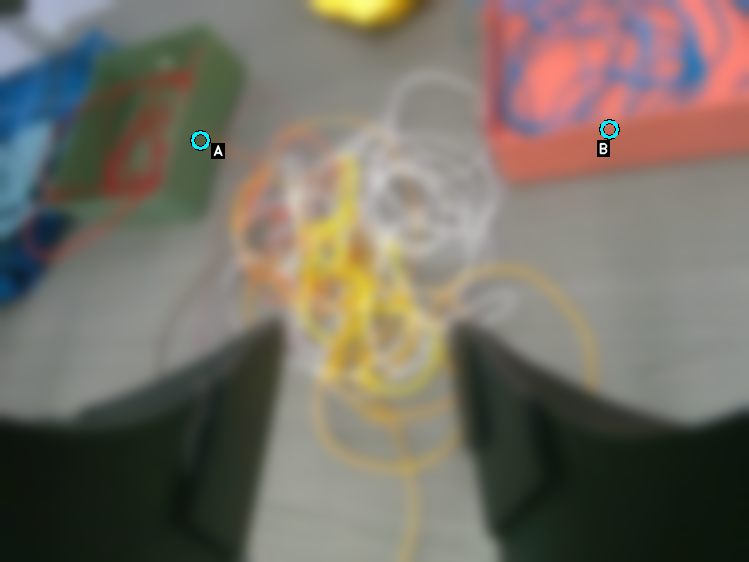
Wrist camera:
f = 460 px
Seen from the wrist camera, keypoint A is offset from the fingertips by 17.8 centimeters left.
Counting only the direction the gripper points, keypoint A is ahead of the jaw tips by 32.4 centimeters.
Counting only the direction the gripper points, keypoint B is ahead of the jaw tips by 16.4 centimeters.
